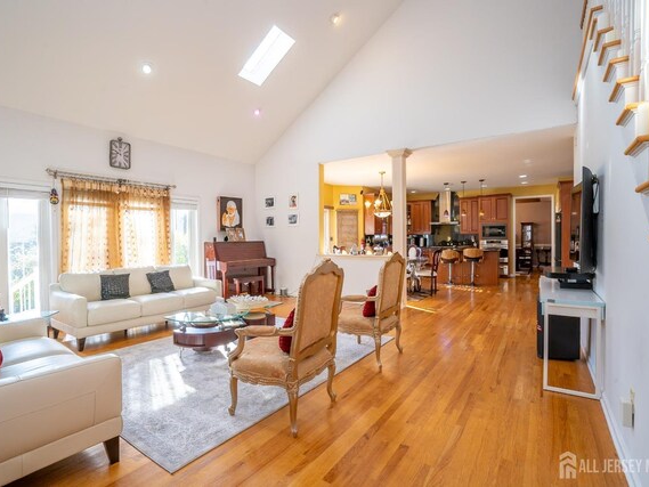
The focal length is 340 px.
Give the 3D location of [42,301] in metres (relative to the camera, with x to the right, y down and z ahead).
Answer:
(-3.90, 0.81, 4.63)

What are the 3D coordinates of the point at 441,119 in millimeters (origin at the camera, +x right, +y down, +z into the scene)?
(1850, -1963, 5480)

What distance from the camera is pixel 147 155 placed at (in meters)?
5.71

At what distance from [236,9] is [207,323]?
4125 millimetres

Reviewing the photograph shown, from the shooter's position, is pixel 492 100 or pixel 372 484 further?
pixel 492 100

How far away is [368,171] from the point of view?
781 centimetres

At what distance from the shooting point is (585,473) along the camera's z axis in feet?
6.17

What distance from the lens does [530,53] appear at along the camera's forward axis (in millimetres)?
4833

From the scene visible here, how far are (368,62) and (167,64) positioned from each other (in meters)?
3.38

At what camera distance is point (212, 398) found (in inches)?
104

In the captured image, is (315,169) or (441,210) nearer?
(315,169)

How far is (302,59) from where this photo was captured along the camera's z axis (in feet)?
19.0

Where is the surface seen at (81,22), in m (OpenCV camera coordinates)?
(-2.72, -2.47, 3.76)

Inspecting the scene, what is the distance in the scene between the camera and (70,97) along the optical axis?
4435mm

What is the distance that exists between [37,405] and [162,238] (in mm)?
4591

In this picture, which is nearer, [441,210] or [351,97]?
[351,97]

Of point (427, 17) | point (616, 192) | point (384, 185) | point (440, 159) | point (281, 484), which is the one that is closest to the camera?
point (281, 484)

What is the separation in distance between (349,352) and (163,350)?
205cm

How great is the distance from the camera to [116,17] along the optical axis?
3.90 m

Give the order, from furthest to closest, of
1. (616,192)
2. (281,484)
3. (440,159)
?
(440,159), (616,192), (281,484)

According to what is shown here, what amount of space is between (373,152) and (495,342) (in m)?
3.61

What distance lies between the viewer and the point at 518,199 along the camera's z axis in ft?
33.6

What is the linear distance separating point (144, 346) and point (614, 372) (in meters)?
4.31
